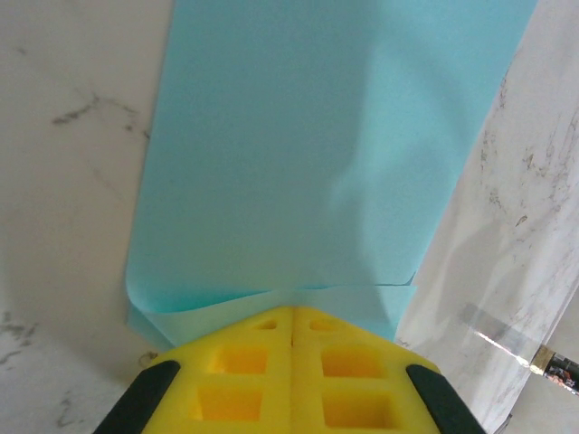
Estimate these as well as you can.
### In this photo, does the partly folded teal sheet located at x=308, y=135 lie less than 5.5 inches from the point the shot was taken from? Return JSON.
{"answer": true}

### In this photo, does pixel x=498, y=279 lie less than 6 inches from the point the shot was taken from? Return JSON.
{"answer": false}

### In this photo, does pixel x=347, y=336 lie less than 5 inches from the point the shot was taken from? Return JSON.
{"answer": true}

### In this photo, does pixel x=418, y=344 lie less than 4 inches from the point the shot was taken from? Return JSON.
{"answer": false}

